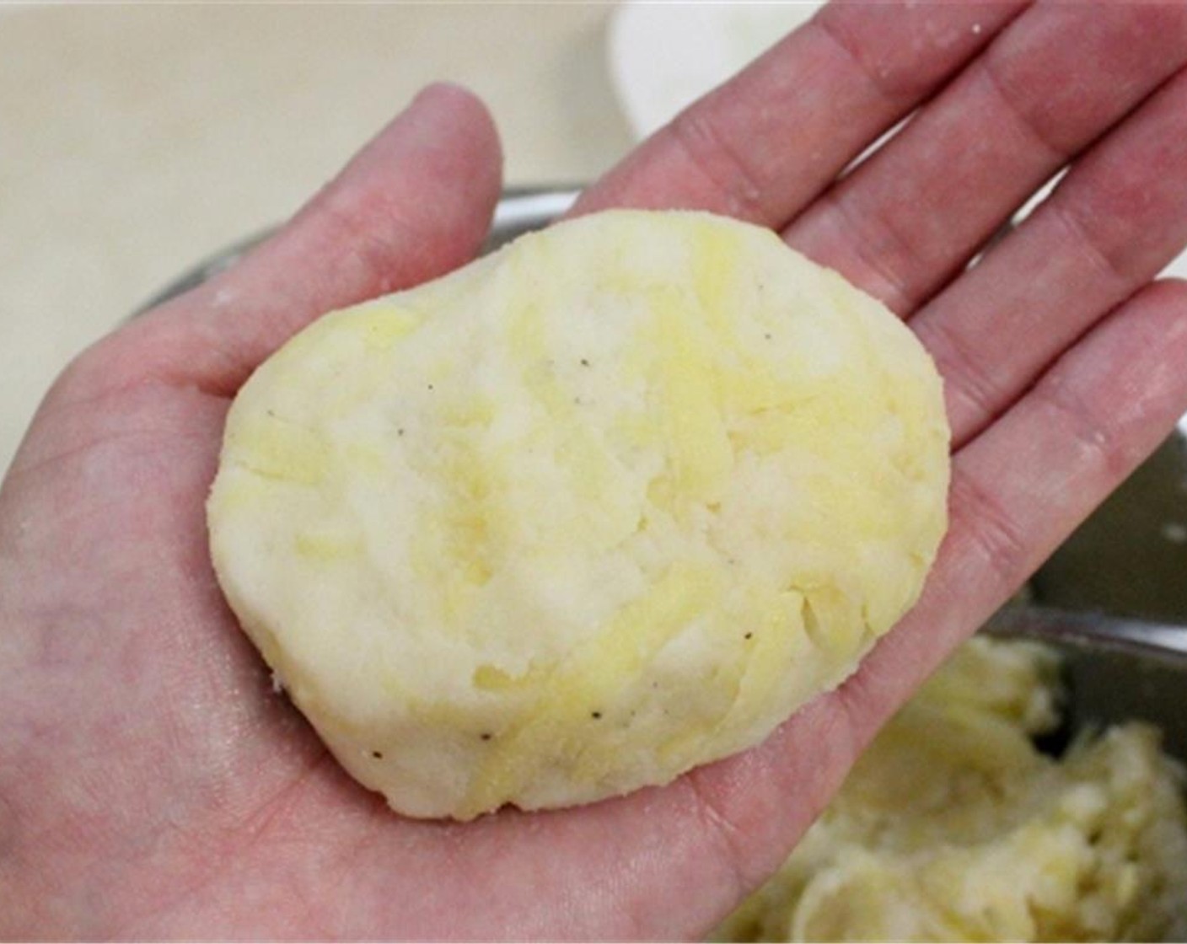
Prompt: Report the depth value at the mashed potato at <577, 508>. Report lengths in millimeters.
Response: 231 mm

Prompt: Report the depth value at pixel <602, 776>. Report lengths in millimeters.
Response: 240 mm

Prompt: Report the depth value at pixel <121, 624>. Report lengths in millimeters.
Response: 244 mm

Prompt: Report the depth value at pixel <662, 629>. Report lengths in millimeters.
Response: 230 mm

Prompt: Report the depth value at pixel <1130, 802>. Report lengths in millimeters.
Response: 290 mm

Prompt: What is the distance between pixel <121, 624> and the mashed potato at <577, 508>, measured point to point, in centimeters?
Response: 5.8 cm

